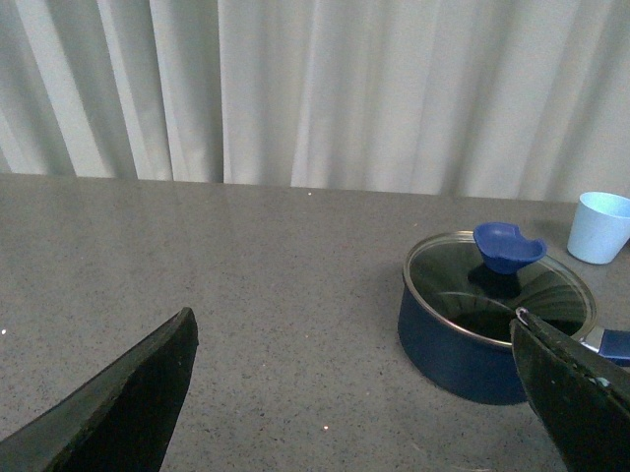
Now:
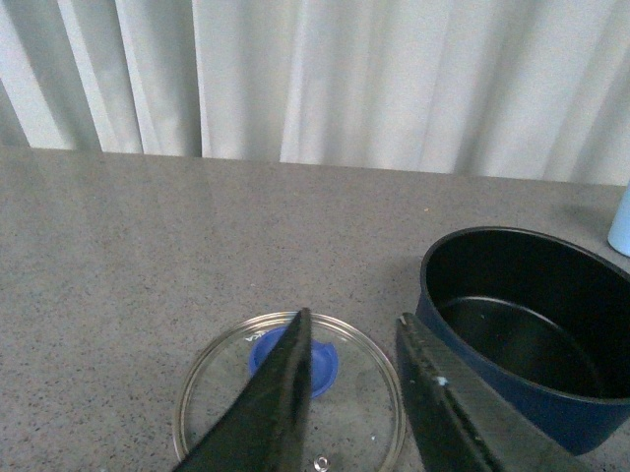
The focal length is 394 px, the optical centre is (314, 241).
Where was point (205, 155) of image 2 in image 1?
[226, 181]
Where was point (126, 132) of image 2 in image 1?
[160, 162]
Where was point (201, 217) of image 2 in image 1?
[226, 233]
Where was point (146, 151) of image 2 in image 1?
[175, 178]
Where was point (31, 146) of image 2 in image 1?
[78, 175]
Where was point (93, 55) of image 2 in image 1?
[137, 100]
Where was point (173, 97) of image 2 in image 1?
[201, 133]
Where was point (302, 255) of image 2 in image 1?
[312, 262]
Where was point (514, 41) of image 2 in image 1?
[485, 85]
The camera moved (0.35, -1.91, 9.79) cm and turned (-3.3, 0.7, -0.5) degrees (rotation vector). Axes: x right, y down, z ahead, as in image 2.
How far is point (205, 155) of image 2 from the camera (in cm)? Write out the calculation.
Same point in image 1: (226, 181)
Lens distortion: small
With the camera's turn undone = (226, 181) rotated by (3.3, -0.7, 0.5) degrees = (221, 157)
Disparity in x = 221 - 205 = 16 px
Pixels from centre = 221 - 314 = -93 px
Depth = (focal length * move right - pixels from centre * move ahead) / disparity = (394 * 0.35 - (-93) * 9.79) / 16 = (137.9 - (-910.47)) / 16 = 1048.37 / 16 = 65.5 cm
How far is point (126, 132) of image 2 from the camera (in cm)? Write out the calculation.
Same point in image 1: (160, 162)
Lens distortion: small
With the camera's turn undone = (160, 162) rotated by (3.3, -0.7, 0.5) degrees = (153, 136)
Disparity in x = 153 - 126 = 27 px
Pixels from centre = 153 - 314 = -161 px
Depth = (focal length * move right - pixels from centre * move ahead) / disparity = (394 * 0.35 - (-161) * 9.79) / 27 = (137.9 - (-1576.19)) / 27 = 1714.09 / 27 = 63.5 cm
